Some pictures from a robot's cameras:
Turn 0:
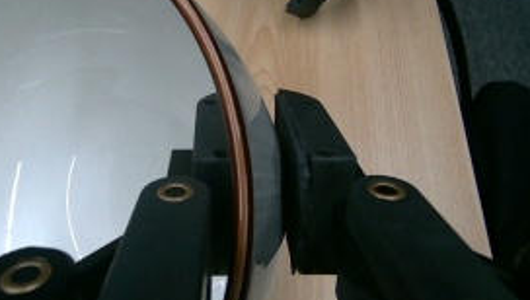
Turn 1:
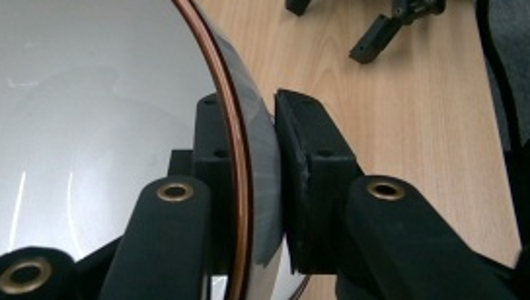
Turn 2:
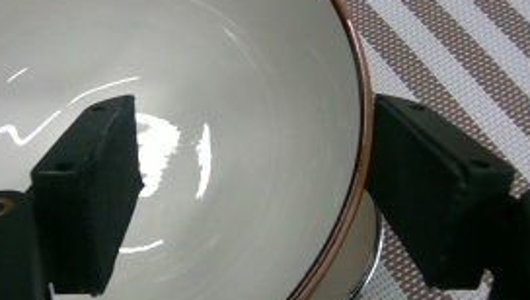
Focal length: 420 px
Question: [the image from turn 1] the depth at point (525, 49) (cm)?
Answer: 115.0 centimetres

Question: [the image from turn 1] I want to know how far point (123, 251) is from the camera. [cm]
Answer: 5.8 centimetres

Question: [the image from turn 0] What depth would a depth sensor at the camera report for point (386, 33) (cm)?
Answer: 29.1 centimetres

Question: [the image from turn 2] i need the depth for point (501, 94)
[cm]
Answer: 15.9 centimetres

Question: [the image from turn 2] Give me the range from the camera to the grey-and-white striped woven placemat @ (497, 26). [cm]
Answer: 16.9 centimetres

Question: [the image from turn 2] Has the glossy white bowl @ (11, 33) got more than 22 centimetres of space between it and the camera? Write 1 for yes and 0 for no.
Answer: 0

